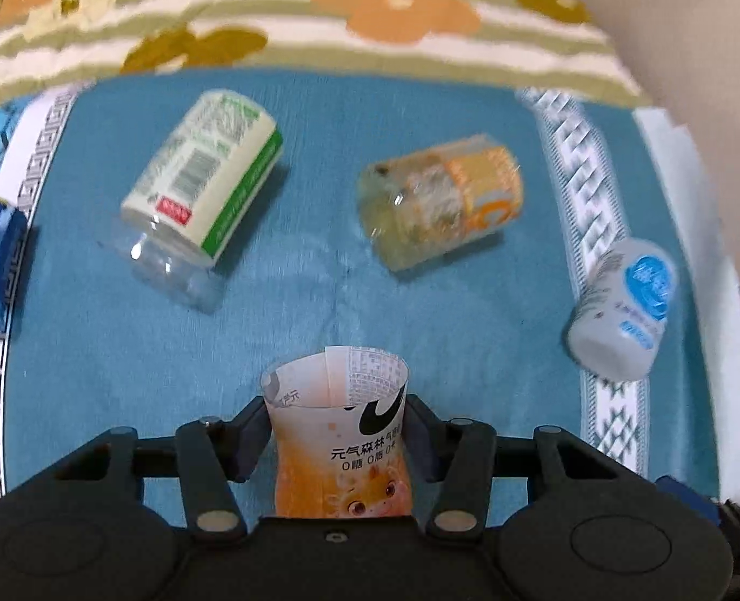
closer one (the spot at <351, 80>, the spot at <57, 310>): The spot at <57, 310>
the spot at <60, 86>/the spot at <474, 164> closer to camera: The spot at <474, 164>
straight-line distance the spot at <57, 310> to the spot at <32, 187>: 0.11 m
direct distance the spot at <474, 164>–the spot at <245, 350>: 0.16 m
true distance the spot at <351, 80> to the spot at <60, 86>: 0.56 m
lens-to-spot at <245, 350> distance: 0.22 m
